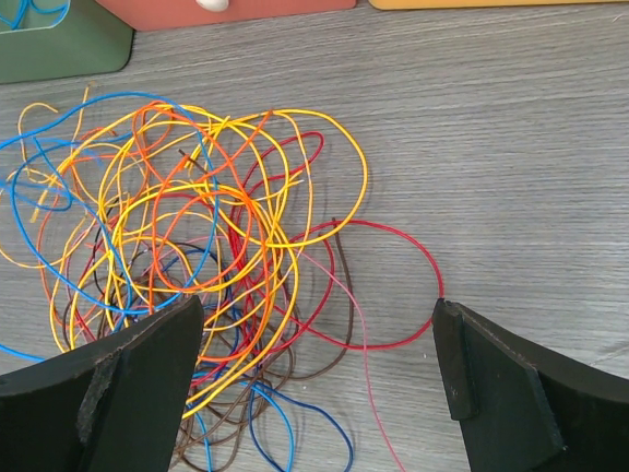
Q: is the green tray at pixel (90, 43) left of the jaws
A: Yes.
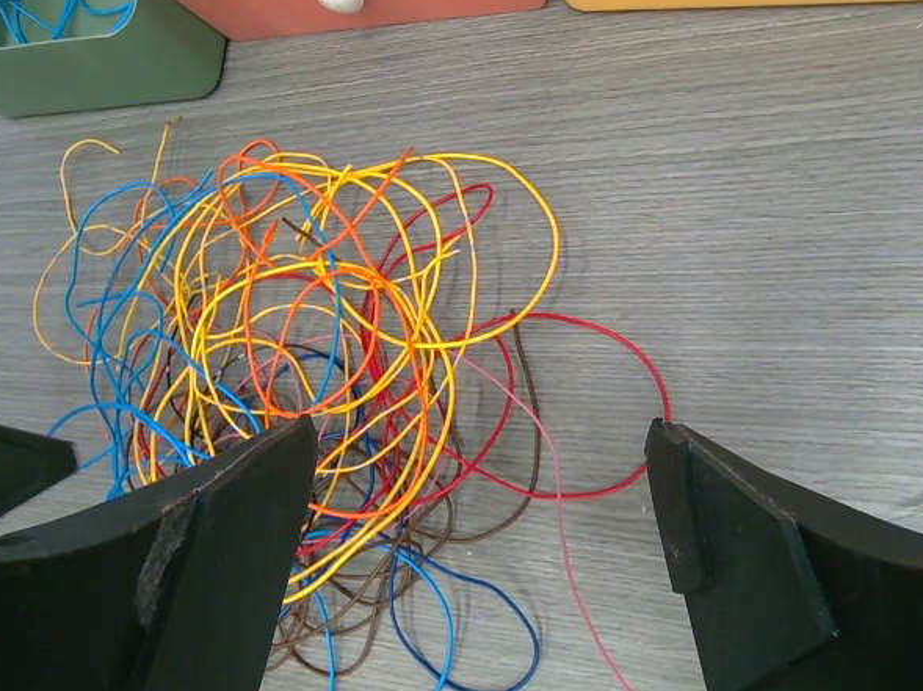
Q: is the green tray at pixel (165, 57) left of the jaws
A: Yes.
